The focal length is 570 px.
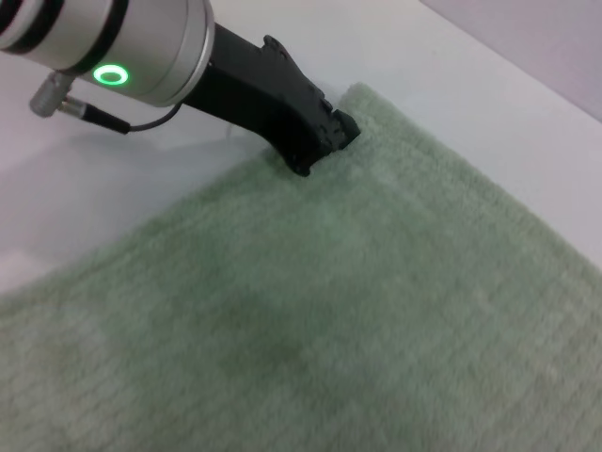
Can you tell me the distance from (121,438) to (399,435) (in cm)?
13.0

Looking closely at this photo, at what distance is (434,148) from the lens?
38.1cm

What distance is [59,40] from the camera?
21.0cm

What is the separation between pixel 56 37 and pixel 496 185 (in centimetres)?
26.7

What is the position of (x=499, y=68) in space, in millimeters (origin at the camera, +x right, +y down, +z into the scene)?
(151, -125, 451)

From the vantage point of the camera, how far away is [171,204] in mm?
340

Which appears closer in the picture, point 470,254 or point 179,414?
point 179,414

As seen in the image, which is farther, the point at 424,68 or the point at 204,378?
the point at 424,68

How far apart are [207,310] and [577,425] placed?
19.6 centimetres

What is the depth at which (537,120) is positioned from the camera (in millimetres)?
419

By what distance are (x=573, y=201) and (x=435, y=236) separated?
0.105 metres

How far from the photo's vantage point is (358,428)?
275 millimetres

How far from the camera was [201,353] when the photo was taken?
0.290 meters

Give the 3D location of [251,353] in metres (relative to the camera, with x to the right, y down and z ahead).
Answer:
(-0.028, 0.065, 0.292)

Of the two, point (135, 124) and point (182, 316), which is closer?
point (182, 316)

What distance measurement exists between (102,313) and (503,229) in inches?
9.35

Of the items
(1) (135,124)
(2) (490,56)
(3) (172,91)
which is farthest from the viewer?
(2) (490,56)

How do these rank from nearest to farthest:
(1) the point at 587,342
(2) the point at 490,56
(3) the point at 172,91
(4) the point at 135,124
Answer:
(3) the point at 172,91 → (1) the point at 587,342 → (4) the point at 135,124 → (2) the point at 490,56

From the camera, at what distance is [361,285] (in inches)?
12.64

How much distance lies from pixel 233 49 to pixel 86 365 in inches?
6.76

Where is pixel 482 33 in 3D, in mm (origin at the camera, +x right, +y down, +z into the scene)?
(141, -156, 463)

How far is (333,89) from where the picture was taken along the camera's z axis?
1.380ft

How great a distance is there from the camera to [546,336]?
0.314m
